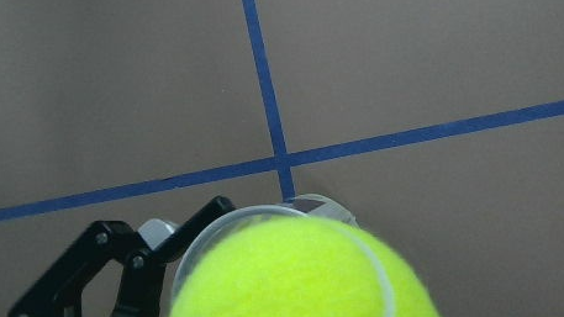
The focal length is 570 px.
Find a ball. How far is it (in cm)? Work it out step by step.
Location: (302, 297)
Edges: (175, 297), (430, 297)
Span in pixels = 430 − 175 = 255 px
Actual span ≈ 6.5 cm
Depth = focal length × actual span ÷ span in pixels = 570 × 6.5 ÷ 255 = 14.5 cm
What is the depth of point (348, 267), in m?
0.145
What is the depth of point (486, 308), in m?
0.393
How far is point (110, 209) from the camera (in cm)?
46.1
